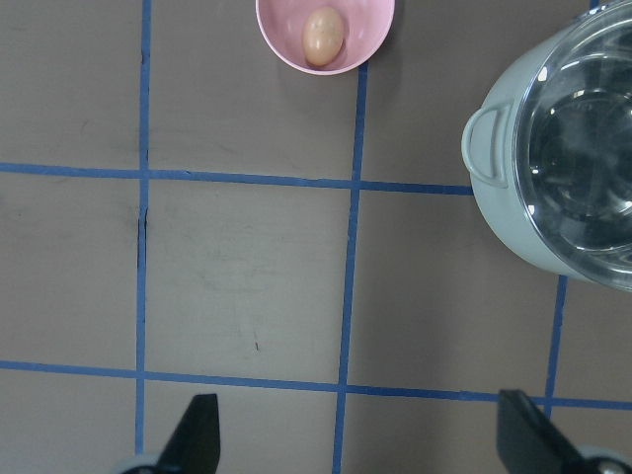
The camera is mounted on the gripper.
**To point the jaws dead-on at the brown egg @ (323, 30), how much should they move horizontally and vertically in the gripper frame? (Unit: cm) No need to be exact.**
left by 1 centimetre; up by 24 centimetres

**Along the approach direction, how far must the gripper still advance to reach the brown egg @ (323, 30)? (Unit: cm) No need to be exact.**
33 centimetres

